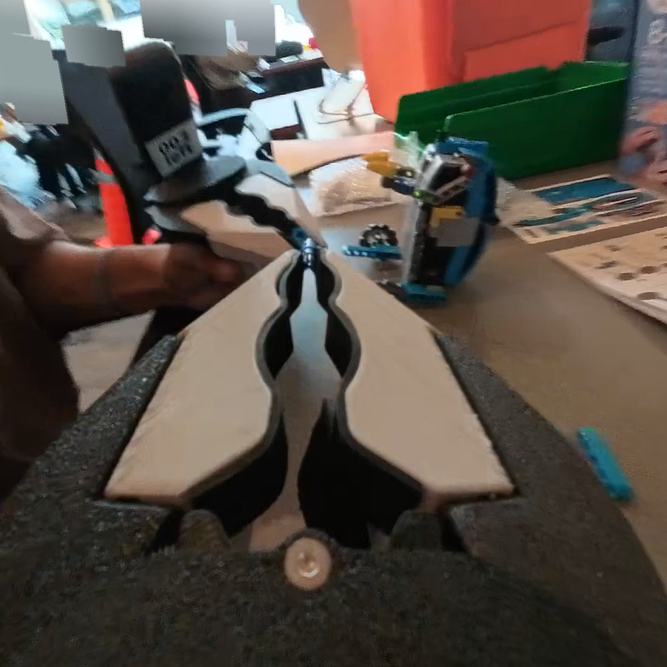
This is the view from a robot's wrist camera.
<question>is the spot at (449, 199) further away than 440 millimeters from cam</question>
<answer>no</answer>
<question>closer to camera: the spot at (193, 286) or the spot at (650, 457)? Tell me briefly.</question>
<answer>Closer: the spot at (650, 457)</answer>
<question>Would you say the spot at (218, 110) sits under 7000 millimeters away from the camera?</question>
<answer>yes</answer>
